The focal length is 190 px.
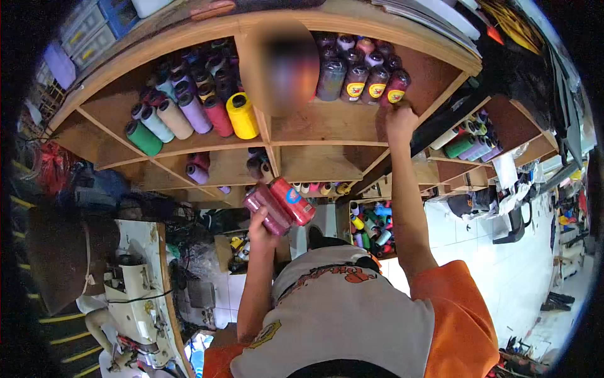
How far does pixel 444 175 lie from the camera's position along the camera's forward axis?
0.996m

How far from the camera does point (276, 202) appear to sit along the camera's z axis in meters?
0.379

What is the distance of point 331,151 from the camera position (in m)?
0.729

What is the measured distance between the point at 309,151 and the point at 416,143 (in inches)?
15.99

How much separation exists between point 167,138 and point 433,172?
1.058 m

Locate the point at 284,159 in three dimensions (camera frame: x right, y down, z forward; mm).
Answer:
(-87, -140, 768)

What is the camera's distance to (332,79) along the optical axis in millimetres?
367

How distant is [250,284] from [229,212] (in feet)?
3.940

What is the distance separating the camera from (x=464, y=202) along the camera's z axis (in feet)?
4.867

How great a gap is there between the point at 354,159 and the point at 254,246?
21.18 inches

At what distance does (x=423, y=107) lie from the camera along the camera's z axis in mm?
329

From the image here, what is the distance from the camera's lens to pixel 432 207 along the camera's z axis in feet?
4.625

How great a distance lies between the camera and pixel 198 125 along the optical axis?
36.4 cm

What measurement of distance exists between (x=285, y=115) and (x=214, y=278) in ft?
3.772

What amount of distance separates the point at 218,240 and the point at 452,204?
1.982 metres

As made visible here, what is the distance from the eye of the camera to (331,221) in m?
1.372

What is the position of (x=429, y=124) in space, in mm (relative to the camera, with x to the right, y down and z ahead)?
(322, -182, 407)

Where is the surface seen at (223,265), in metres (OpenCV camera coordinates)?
(-0.477, 0.411, 0.985)
